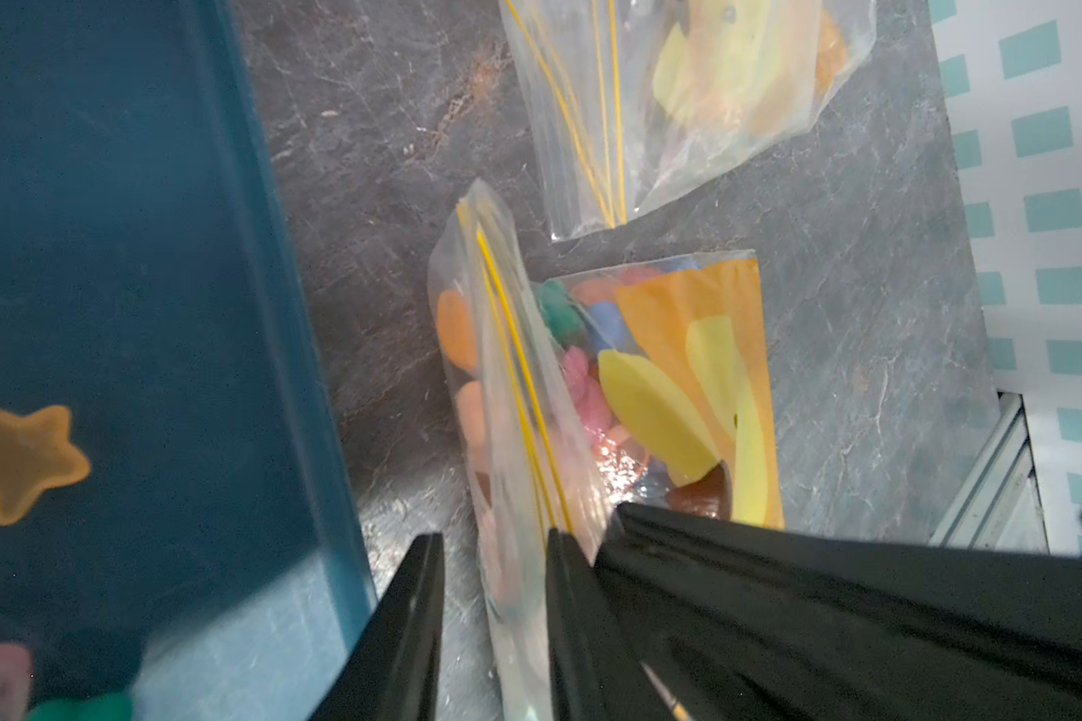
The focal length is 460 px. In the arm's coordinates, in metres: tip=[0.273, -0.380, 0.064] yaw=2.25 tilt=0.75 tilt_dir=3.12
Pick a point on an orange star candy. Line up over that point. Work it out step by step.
Orange star candy: at (23, 457)
Spot straight below the gripper: (404, 491)
Gap right in the picture ~ -0.083 m
Gap up in the picture ~ 0.020 m
Picture right, in the arm's axes = (cos(yaw), sin(yaw)) = (cos(2.25), sin(2.25)) = (-0.628, 0.778)
Picture up, in the arm's axes = (-sin(yaw), cos(yaw)) = (-0.778, -0.628)
Move = gap right * picture right + gap up * picture up = -0.083 * (-0.628, 0.778) + 0.020 * (-0.778, -0.628) = (0.037, -0.077) m
New position = tip + move = (0.273, -0.380) + (0.037, -0.077) = (0.310, -0.457) m
Length of the move = sqrt(0.037**2 + (-0.077)**2) = 0.085 m
Lined up before moving (within 0.02 m)? 0.085 >= 0.02, so no
